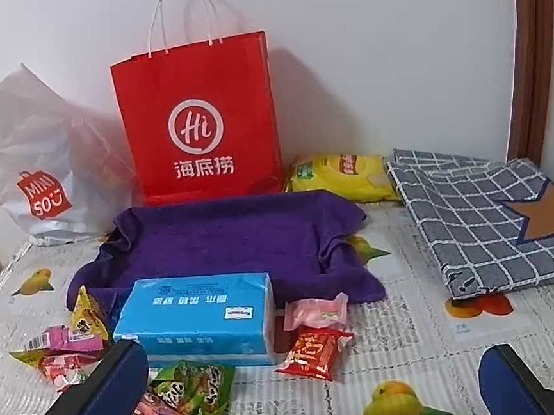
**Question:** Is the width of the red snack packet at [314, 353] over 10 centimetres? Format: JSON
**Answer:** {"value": false}

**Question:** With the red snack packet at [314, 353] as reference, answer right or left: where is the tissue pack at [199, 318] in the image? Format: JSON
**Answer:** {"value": "left"}

